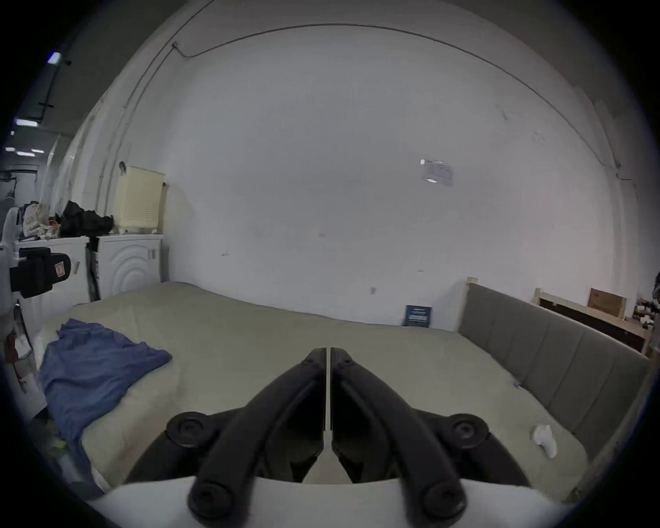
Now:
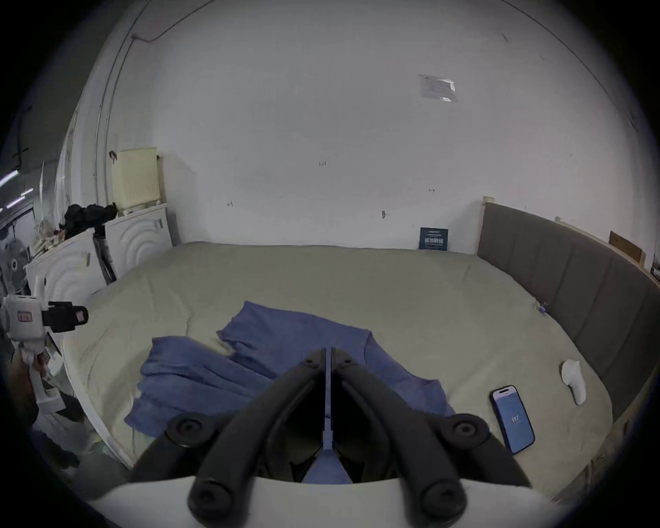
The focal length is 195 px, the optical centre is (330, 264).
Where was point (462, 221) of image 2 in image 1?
[446, 300]
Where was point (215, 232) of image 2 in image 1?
[204, 278]
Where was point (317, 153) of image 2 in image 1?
[318, 224]
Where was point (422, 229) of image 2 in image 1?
[407, 307]
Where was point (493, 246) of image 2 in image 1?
[473, 325]
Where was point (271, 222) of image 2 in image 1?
[263, 282]
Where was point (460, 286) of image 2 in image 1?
[440, 366]
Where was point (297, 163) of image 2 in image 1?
[297, 230]
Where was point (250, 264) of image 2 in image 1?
[240, 324]
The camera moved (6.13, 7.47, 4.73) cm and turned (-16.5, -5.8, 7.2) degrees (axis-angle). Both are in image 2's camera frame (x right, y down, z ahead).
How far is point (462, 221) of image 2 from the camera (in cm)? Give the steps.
In image 1: (446, 300)
Lens distortion: too large to triangulate
Depth ≈ 97.3 cm
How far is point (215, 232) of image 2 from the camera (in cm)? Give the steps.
In image 1: (204, 278)
Lens distortion: too large to triangulate
Depth ≈ 127.1 cm
